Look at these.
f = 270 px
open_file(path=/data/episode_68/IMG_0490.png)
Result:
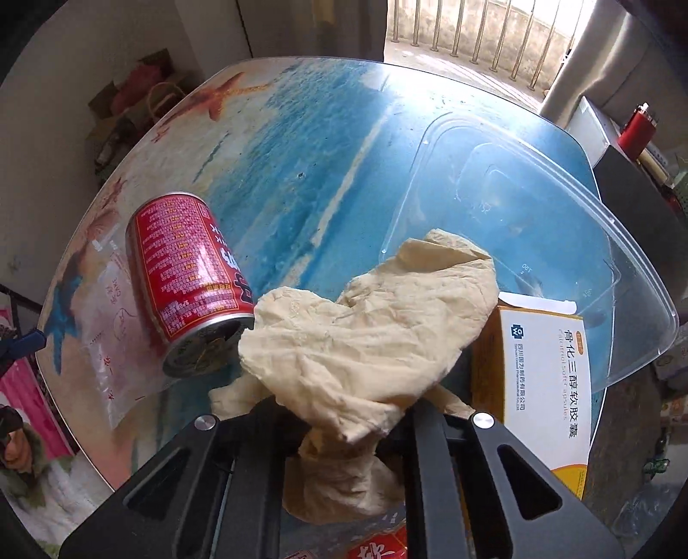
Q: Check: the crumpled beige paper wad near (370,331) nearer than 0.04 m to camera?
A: No.
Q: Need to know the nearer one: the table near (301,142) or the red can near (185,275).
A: The red can.
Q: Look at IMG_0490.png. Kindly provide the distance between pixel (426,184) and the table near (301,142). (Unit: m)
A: 0.128 m.
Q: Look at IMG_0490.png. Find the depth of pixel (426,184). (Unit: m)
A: 0.207 m.
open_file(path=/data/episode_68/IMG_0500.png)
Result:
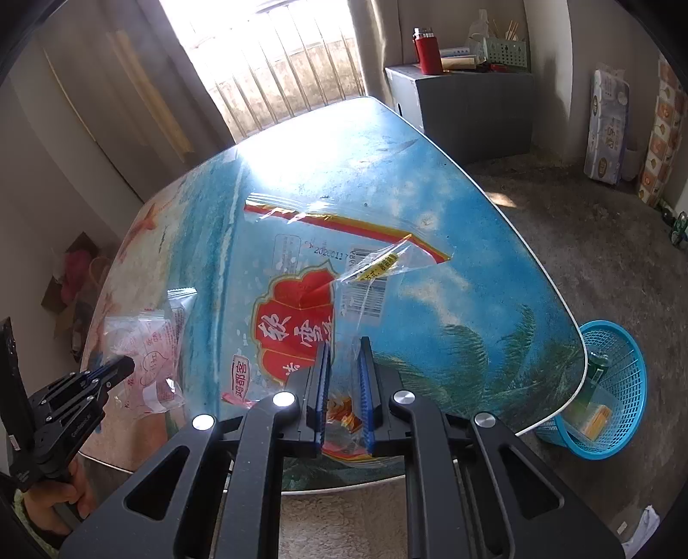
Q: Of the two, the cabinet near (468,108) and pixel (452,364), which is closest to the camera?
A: Pixel (452,364).
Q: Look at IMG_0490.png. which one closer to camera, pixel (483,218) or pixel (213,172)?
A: Pixel (483,218).
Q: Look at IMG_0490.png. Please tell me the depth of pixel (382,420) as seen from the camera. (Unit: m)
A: 0.065 m.
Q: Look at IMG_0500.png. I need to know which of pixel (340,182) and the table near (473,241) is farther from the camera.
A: Pixel (340,182).
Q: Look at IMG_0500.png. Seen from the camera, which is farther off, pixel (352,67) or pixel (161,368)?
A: Pixel (352,67).
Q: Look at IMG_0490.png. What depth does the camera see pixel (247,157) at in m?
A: 0.235 m.
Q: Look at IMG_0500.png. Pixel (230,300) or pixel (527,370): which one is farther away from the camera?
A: Pixel (230,300).
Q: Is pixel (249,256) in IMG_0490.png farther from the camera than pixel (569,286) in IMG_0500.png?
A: No.
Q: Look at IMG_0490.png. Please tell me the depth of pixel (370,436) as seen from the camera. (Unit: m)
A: 0.065 m.
